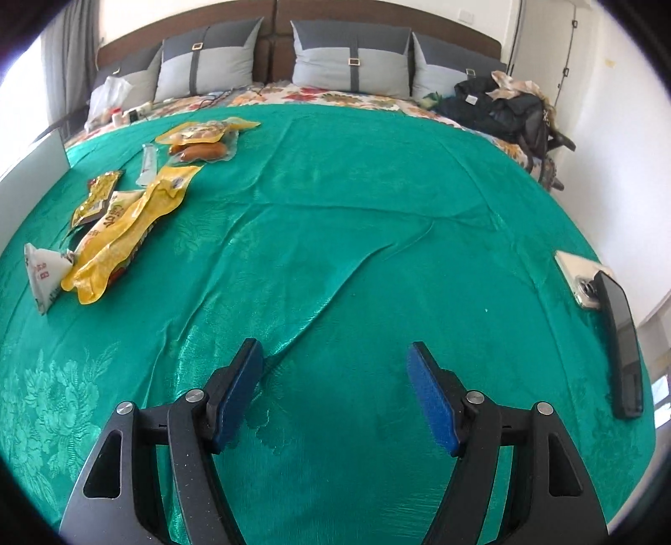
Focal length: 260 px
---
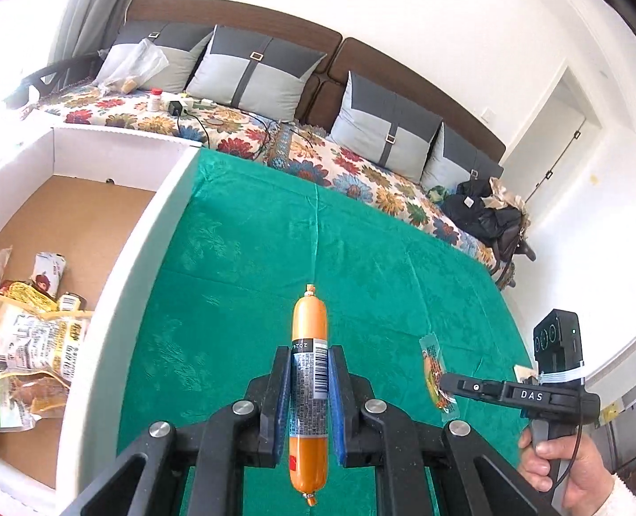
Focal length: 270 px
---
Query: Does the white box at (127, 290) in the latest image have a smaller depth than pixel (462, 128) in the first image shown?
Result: Yep
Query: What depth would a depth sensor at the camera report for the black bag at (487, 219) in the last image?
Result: Approximately 51.6 inches
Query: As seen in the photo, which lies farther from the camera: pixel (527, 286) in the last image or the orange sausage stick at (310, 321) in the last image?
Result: Pixel (527, 286) in the last image
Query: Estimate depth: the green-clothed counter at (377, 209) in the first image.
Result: Approximately 8.2 inches
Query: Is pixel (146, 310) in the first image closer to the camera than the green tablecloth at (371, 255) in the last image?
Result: Yep
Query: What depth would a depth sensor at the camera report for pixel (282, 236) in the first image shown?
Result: Approximately 7.0 inches
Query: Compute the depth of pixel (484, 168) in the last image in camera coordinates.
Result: Approximately 55.9 inches
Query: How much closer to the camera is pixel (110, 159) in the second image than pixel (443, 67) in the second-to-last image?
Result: 20.4 inches
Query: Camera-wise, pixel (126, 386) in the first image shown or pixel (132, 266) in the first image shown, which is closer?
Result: Pixel (126, 386) in the first image shown
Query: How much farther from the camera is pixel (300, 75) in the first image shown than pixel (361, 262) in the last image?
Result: 15.8 inches
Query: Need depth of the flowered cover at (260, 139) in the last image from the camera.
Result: Approximately 36.7 inches
